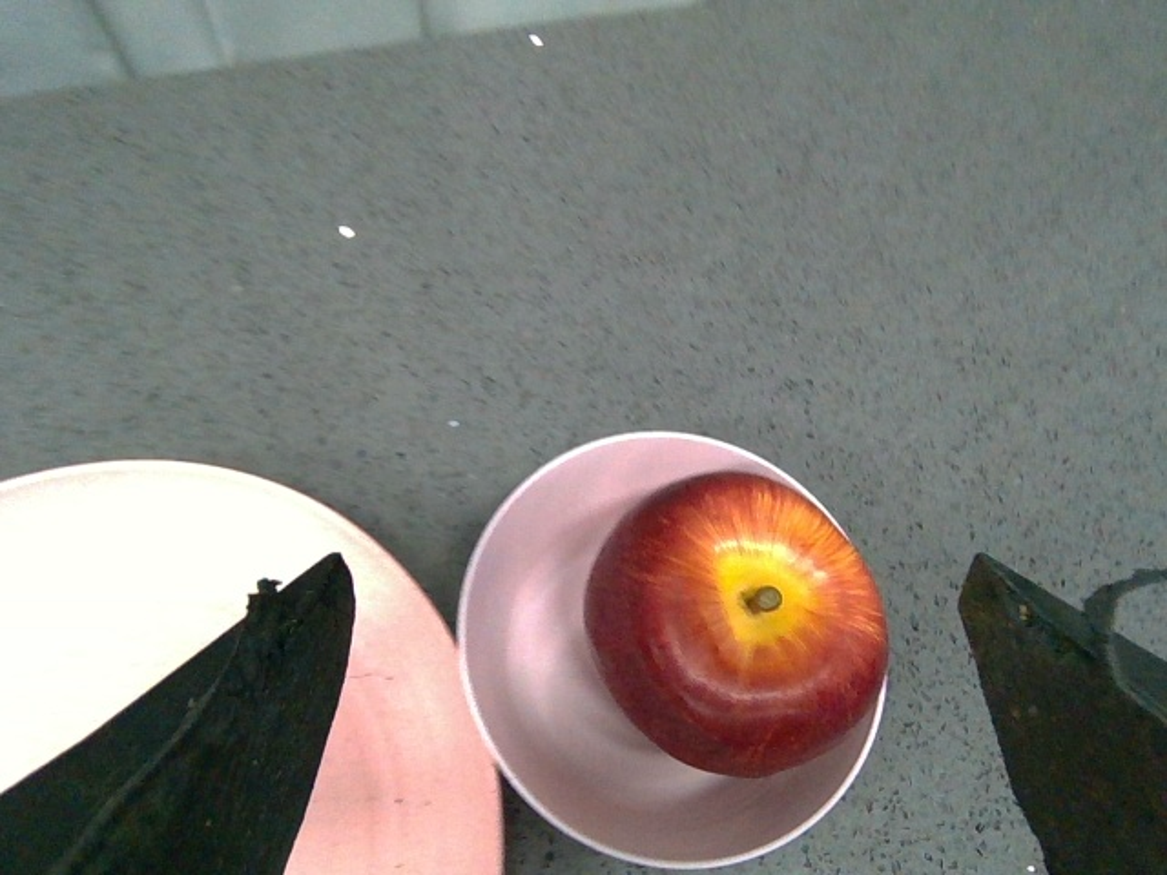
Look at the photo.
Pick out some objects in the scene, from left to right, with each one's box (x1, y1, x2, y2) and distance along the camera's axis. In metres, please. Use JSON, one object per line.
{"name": "pink plate", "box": [0, 461, 503, 875], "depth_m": 0.236}
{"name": "pink bowl", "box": [458, 432, 886, 870], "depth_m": 0.224}
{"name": "red apple", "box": [585, 472, 888, 777], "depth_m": 0.179}

